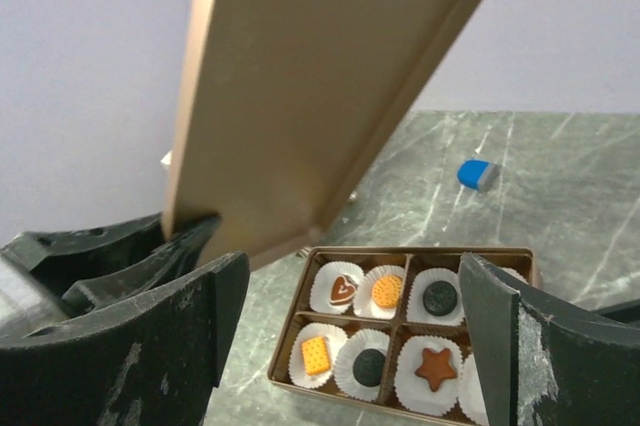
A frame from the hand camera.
If the brown star at x=436, y=370 were pushed to the left in the image, would it end up nearer the photo's centre? yes
If this picture were rotated 90 degrees clockwise, which of the heart at x=344, y=286 or the black round at x=371, y=360 would be further left? the black round
Should someone push the brown star at x=436, y=370 rightward, as the camera sees it, to bring it within the gripper's reach? no
If this photo were rotated 180 degrees, which would then sit nearer the bottom edge, the brown star at x=436, y=370 or the orange round at x=386, y=288? the orange round
